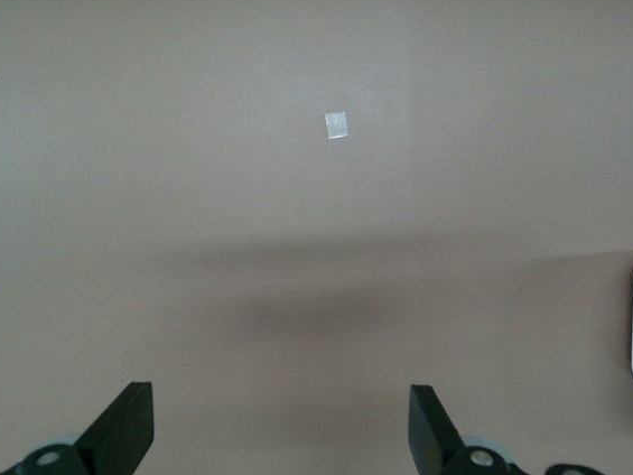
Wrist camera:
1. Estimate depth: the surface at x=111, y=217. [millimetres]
516 millimetres
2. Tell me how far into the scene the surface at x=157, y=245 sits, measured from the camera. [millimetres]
524 millimetres
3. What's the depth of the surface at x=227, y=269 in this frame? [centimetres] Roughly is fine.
53 centimetres
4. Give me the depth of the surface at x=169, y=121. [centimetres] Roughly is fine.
49 centimetres
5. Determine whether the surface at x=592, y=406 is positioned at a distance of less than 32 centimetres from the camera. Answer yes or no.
no
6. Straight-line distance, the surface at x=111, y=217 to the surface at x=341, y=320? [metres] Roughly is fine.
0.31 metres
